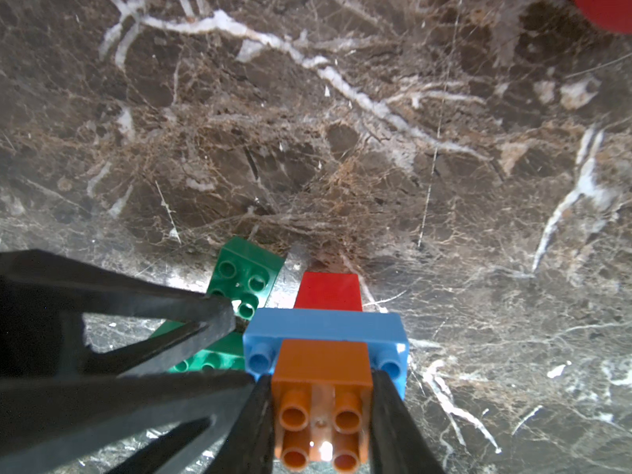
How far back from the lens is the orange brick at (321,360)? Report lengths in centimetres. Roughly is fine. About 9 centimetres.
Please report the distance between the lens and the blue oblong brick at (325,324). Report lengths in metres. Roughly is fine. 0.11 metres or so.
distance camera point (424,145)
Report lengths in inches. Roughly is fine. The camera is 5 inches from point (424,145).
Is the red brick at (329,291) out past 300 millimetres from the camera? No.
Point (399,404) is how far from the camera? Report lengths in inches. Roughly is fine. Depth: 3 inches.
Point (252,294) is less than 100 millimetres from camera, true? No.
